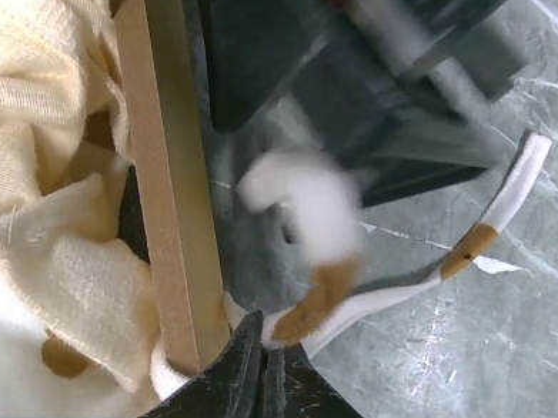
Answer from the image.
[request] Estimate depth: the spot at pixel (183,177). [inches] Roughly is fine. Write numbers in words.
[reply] Six inches
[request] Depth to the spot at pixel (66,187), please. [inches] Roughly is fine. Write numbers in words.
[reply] Six inches
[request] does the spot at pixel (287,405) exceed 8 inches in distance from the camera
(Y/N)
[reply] N
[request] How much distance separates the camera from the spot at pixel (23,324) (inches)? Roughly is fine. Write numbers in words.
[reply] Six inches
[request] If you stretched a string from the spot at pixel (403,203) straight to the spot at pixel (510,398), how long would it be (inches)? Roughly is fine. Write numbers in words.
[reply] Four inches
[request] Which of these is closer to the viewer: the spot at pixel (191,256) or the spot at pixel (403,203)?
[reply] The spot at pixel (191,256)
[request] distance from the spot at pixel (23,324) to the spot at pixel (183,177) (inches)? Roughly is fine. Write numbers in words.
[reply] Two inches
